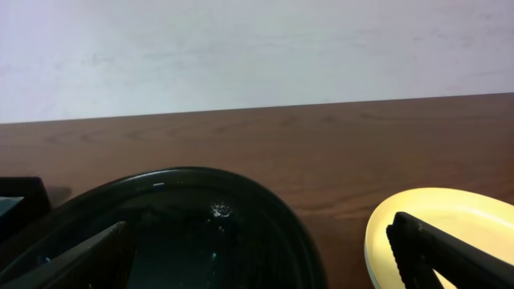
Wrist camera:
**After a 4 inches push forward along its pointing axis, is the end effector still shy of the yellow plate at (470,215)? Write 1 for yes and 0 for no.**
1

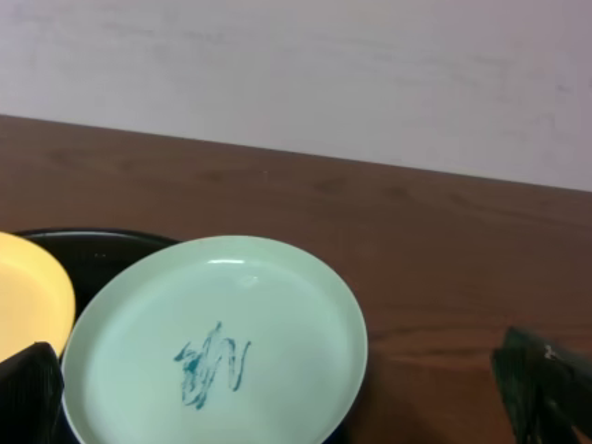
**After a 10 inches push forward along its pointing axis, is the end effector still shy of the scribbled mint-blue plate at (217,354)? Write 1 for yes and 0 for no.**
0

